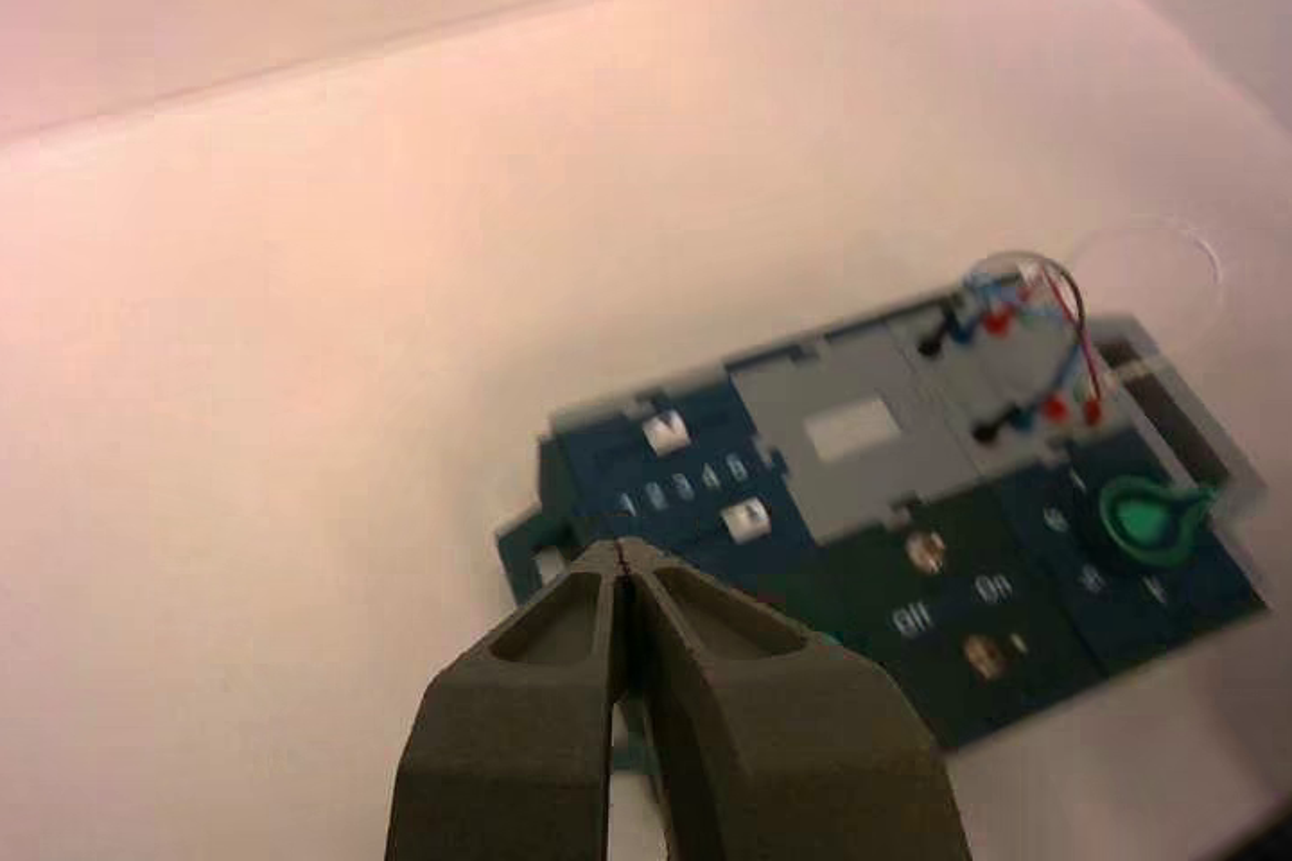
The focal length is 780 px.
How far should the jaws open to grab the green-rimmed knob in cm? Roughly is fine. Answer in JSON.
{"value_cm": 5}
Say the depth of the green-rimmed knob. (in cm) Roughly is fine. Answer in JSON.
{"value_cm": 38}
